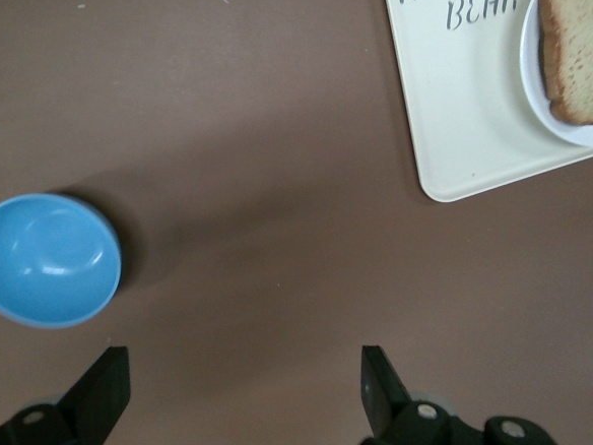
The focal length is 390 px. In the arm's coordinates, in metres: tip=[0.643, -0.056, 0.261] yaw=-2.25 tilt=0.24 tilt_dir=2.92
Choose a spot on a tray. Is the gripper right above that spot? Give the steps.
Tray: pixel (456, 8)
Spot straight below the gripper: (234, 190)
Offset right in the image ≈ 0.233 m
Offset up in the image ≈ 0.179 m
Image right, in the arm's axes = (cos(yaw), sin(yaw)) = (cos(-2.25), sin(-2.25)) = (-0.628, -0.778)
Image up, in the arm's axes = (-sin(yaw), cos(yaw)) = (0.778, -0.628)
Move = offset right × image right + offset up × image up = 0.233 × (-0.628, -0.778) + 0.179 × (0.778, -0.628) = (-0.007, -0.294) m
Target = tip + move = (0.643, -0.056) + (-0.007, -0.294) = (0.636, -0.350) m
Length of the move = √((-0.007)² + (-0.294)²) = 0.294 m
Lined up (within 0.02 m)? 0.294 ≥ 0.02, so no
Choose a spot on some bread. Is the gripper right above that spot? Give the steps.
Bread: pixel (565, 2)
Spot straight below the gripper: (234, 190)
Offset right in the image ≈ 0.311 m
Offset up in the image ≈ 0.177 m
Image right, in the arm's axes = (cos(yaw), sin(yaw)) = (cos(-2.25), sin(-2.25)) = (-0.628, -0.778)
Image up, in the arm's axes = (-sin(yaw), cos(yaw)) = (0.778, -0.628)
Move = offset right × image right + offset up × image up = 0.311 × (-0.628, -0.778) + 0.177 × (0.778, -0.628) = (-0.058, -0.353) m
Target = tip + move = (0.643, -0.056) + (-0.058, -0.353) = (0.585, -0.409) m
Length of the move = √((-0.058)² + (-0.353)²) = 0.358 m
Lined up (within 0.02 m)? 0.358 ≥ 0.02, so no
